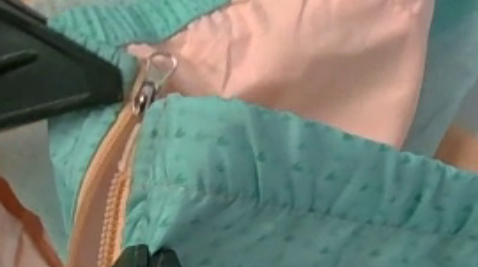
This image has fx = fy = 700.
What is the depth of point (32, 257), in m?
0.392
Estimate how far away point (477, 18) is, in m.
0.298
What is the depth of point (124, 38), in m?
0.265
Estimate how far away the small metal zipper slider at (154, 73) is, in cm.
26.2
